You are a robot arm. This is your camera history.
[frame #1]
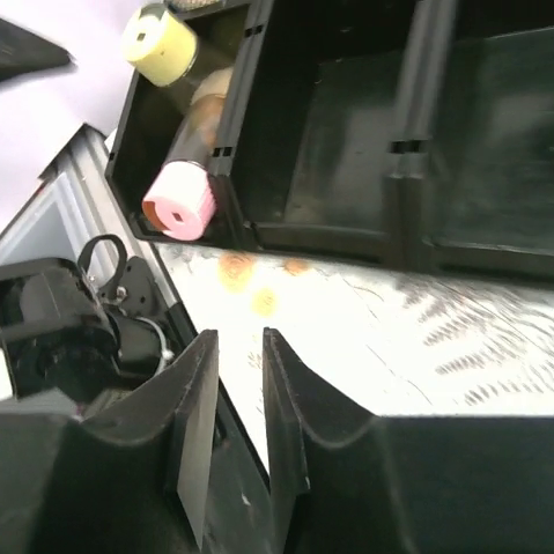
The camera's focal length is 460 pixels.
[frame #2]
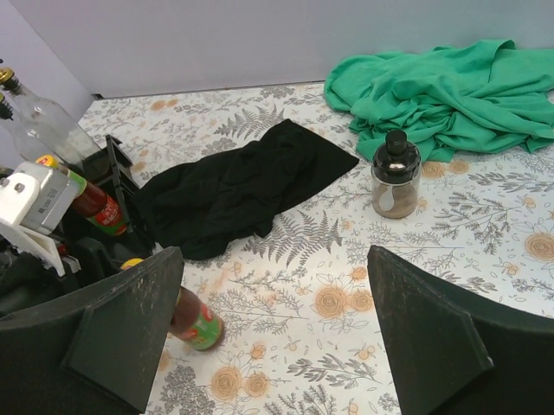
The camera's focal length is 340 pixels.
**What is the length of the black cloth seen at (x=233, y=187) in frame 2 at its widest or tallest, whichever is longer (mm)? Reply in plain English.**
The physical length of the black cloth seen at (x=233, y=187) in frame 2 comes to roughly 360 mm.

